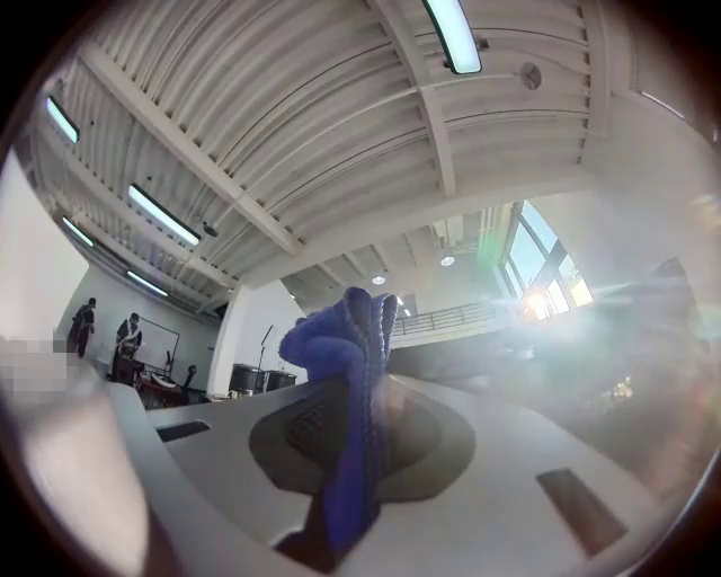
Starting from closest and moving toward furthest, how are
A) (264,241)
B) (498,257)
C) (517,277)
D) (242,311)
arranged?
1. (264,241)
2. (242,311)
3. (517,277)
4. (498,257)

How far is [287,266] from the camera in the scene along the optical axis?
2307 millimetres

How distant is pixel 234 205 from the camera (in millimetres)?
1424

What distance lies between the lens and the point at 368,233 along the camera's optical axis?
1.810 meters

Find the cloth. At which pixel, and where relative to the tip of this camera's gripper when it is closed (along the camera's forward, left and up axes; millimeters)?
(345,371), offset (-28, 3, 12)

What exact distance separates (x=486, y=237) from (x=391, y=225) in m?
4.894

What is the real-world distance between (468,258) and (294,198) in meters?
6.487

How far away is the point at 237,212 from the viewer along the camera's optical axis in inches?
68.39

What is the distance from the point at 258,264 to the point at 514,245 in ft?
21.990

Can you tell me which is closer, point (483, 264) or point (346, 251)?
point (346, 251)

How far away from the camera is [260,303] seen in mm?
3260

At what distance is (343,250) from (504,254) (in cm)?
607.5

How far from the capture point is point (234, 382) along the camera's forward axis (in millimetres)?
2344

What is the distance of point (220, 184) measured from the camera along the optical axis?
122.8cm

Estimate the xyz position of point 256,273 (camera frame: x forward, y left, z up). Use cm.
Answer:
(266.0, 189.4, 27.0)

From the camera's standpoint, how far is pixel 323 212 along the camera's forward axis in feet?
6.165

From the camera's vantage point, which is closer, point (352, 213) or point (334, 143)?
point (334, 143)

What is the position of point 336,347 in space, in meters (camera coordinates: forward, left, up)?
(0.085, 0.015, -0.031)
